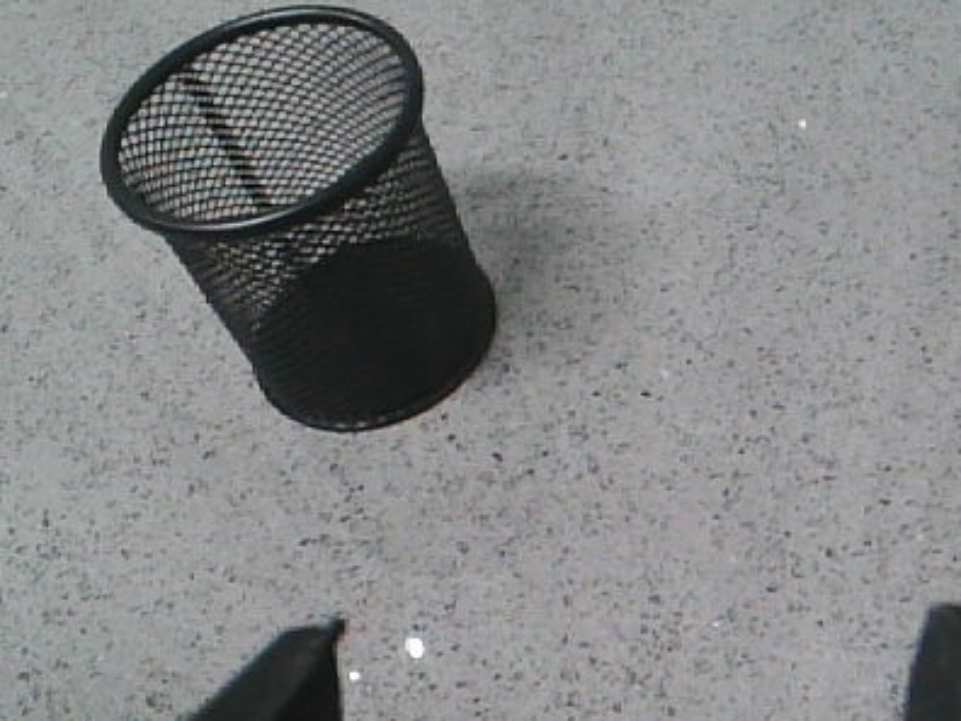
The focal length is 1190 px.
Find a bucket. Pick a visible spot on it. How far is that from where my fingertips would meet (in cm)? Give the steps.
Where the fingertips would meet: at (637, 703), depth: about 11.7 cm
Bucket: at (306, 224), depth: about 30.3 cm
Forward = object depth - fingertip depth = 30.3 - 11.7 = 18.6 cm
Right of the fingertips: about -8.3 cm
Down from the fingertips: about -7.1 cm
Distance = sqrt(forward^2 + right^2 + down^2) = sqrt(18.6^2 + (-8.3)^2 + (-7.1)^2) = 21.6 cm
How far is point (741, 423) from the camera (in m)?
0.35
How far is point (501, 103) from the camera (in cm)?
45.9
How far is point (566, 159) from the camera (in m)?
0.43
